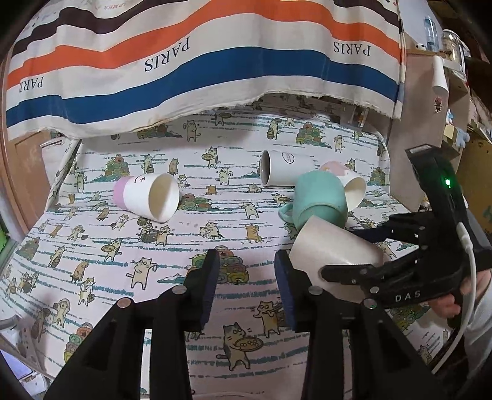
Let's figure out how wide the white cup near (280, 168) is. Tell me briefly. 7.4 centimetres or so.
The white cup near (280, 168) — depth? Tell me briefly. Somewhere near 38.1 centimetres.
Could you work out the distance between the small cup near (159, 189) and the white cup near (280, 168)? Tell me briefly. approx 23.9 centimetres
